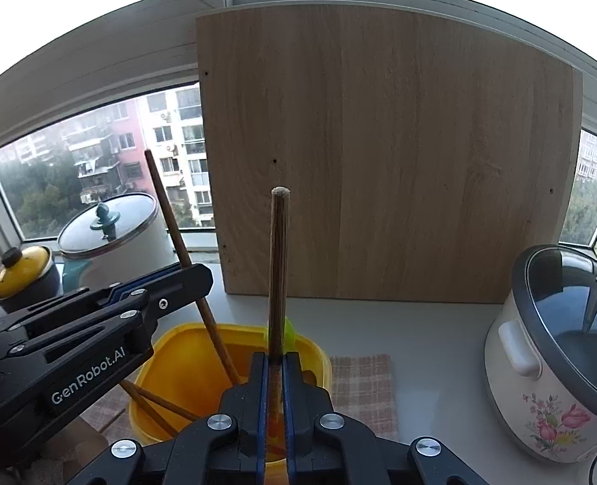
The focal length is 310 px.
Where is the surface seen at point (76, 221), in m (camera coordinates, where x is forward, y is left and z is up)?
(0.402, 0.350, 0.045)

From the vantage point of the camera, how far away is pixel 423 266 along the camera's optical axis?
0.425m

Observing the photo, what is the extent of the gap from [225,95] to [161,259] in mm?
246

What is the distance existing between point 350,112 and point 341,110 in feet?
0.038

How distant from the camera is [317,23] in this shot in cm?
29.8

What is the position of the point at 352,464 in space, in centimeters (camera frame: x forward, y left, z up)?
(5.8, -1.4, -5.1)

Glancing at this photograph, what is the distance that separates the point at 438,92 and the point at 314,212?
228 mm

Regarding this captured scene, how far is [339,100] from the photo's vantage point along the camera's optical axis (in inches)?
13.34

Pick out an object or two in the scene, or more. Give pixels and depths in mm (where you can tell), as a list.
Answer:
- floral rice cooker (579, 354)
- yellow tub (180, 374): 245 mm
- yellow-lidded pot (21, 274): 392 mm
- wooden board (387, 158): 364 mm

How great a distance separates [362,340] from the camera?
0.396m

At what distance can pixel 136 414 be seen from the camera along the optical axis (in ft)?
0.584

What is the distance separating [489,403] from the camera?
0.298m

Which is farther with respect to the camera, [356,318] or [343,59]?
[356,318]

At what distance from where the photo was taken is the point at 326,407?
0.281 feet

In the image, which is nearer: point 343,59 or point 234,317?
point 343,59

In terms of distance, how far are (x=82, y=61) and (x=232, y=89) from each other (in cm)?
26.4

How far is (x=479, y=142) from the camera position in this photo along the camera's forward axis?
13.37 inches

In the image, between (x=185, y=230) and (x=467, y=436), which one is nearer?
(x=467, y=436)
